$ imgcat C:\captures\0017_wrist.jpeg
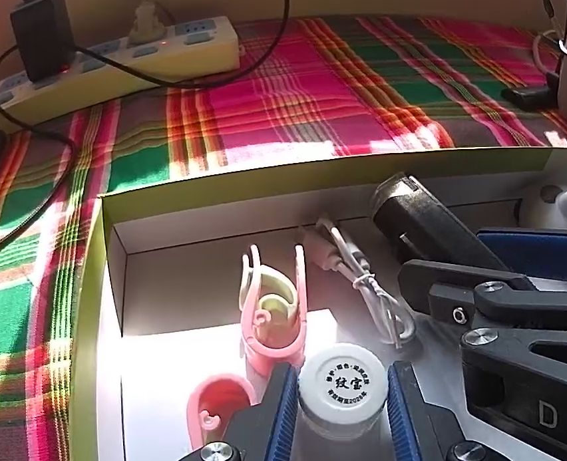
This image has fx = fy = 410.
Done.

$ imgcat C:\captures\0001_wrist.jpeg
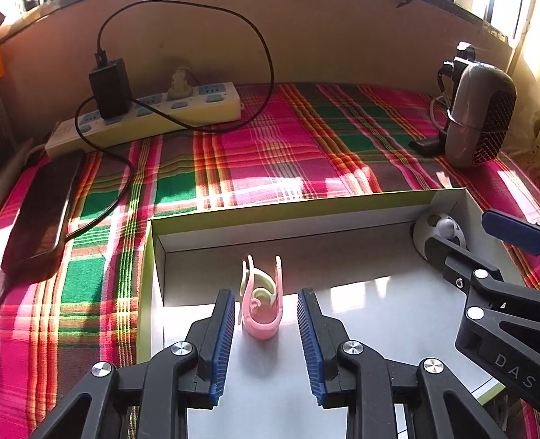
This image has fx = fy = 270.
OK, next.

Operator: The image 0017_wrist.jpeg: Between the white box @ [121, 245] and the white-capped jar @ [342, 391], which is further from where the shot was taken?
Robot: The white box.
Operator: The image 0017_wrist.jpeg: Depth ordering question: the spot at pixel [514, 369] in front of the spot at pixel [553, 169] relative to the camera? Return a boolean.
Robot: True
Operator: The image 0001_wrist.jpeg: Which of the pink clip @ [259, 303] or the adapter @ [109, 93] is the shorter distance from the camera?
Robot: The pink clip.
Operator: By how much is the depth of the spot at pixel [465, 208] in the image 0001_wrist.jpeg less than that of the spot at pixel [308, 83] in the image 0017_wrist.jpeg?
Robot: 3.9 inches.
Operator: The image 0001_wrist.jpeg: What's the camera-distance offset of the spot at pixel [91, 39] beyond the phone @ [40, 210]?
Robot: About 3.1 inches.
